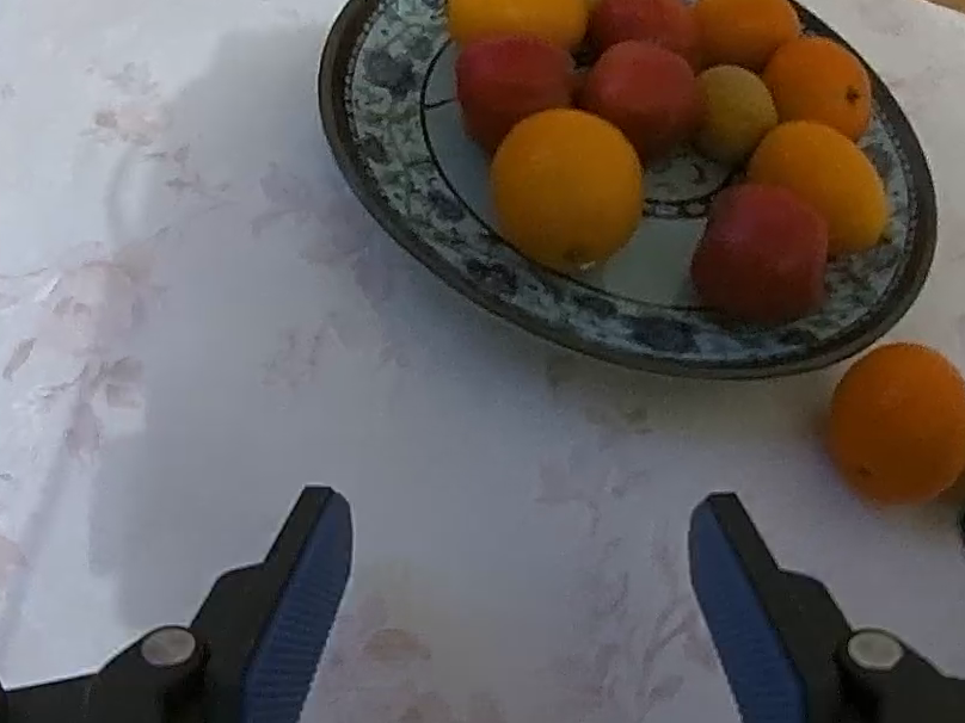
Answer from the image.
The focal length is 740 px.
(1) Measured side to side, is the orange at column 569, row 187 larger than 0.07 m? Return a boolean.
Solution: false
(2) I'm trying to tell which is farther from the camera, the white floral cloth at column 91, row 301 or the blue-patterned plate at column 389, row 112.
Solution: the blue-patterned plate
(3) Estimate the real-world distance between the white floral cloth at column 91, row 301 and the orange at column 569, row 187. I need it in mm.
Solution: 111 mm
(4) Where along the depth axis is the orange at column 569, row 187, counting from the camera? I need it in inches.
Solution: 5.9 in
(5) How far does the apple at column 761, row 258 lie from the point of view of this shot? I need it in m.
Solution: 0.149 m
